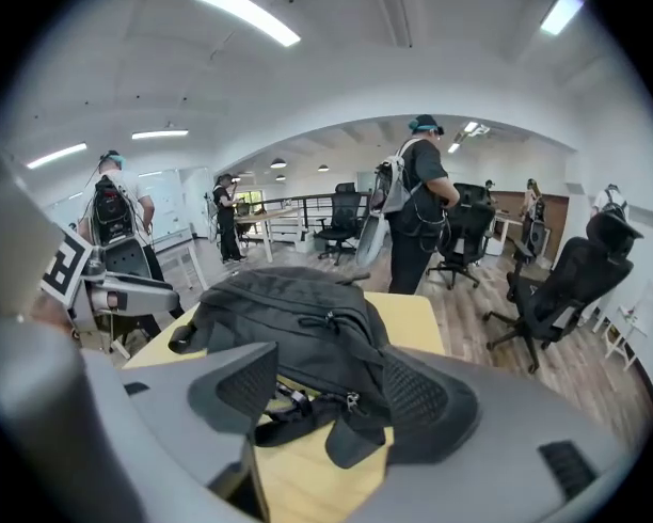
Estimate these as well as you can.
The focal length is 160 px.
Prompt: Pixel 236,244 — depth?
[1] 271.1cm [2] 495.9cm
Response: [1]

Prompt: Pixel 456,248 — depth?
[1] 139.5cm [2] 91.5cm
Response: [1]

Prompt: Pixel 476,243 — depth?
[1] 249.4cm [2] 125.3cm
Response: [2]

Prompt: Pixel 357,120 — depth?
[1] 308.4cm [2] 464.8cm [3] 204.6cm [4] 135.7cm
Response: [3]

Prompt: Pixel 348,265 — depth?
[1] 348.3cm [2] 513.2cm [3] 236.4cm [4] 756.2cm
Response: [3]

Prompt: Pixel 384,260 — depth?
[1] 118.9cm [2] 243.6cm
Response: [2]

